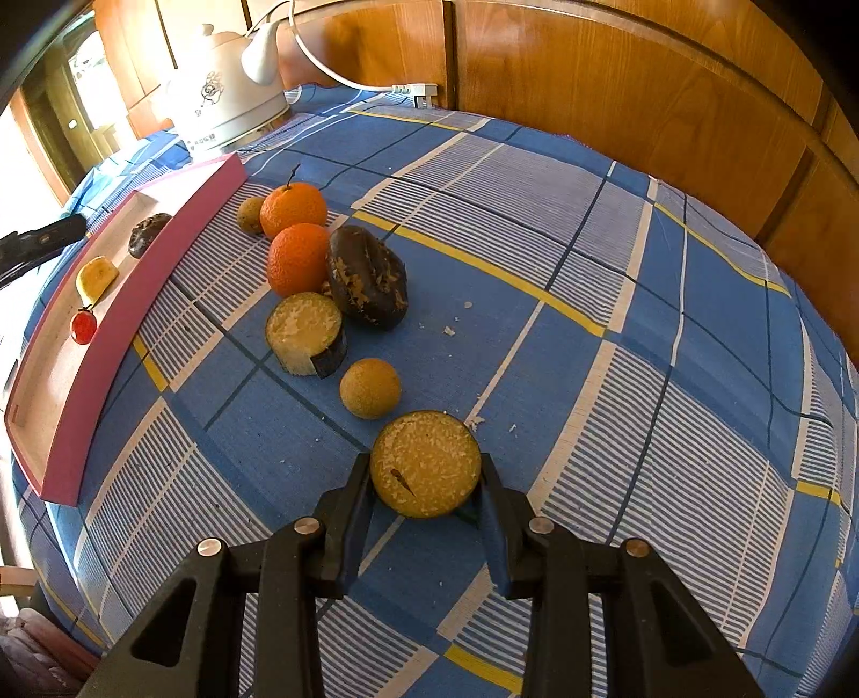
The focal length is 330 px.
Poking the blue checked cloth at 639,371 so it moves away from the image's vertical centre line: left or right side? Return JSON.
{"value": "left"}
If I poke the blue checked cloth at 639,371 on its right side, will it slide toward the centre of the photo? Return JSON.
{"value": "yes"}
